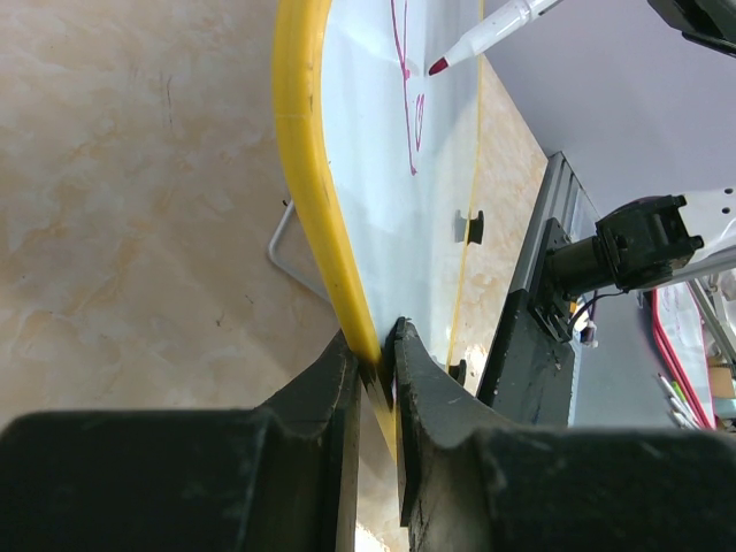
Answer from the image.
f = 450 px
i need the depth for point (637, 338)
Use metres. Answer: Approx. 0.751 m.
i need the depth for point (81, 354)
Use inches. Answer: Approx. 7.3 in.
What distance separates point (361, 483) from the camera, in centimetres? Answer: Approx. 26.5 cm.
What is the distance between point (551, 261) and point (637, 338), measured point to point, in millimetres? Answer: Approx. 331 mm.
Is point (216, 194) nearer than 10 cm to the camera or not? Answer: No.
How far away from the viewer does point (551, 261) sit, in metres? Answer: Approx. 0.545 m.
